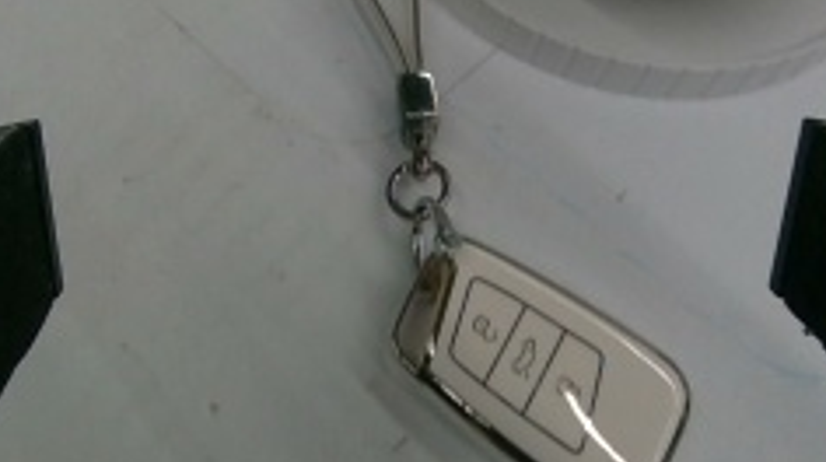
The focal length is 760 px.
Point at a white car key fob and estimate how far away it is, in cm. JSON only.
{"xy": [547, 372], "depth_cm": 16.6}
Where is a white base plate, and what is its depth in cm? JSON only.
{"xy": [635, 40], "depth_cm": 21.2}
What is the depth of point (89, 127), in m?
0.212
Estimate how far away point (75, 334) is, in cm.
18.5
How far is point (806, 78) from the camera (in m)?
0.222
